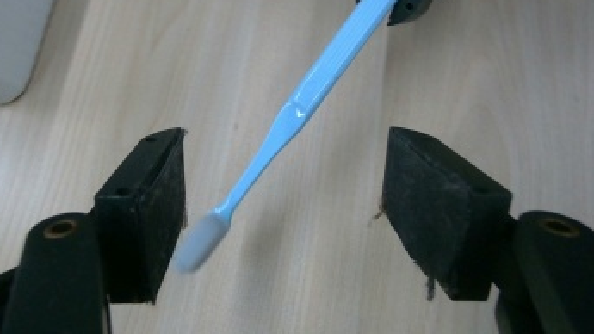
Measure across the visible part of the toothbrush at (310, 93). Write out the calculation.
Real size ≈ 1.2 cm
Endpoints: (298, 84), (320, 101)
Size in the image = √((320 - 298)² + (101 - 84)²) = 28 px
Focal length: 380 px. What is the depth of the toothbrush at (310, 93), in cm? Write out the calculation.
Distance = focal length × real size / size in the image = 380 × 1.2 / 28 = 16.3 cm
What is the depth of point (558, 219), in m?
0.066
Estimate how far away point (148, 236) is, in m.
0.072
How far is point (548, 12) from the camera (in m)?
0.191
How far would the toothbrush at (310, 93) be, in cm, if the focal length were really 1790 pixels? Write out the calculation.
Distance = focal length × real size / size in the image = 1790 × 1.2 / 28 = 76.7 cm
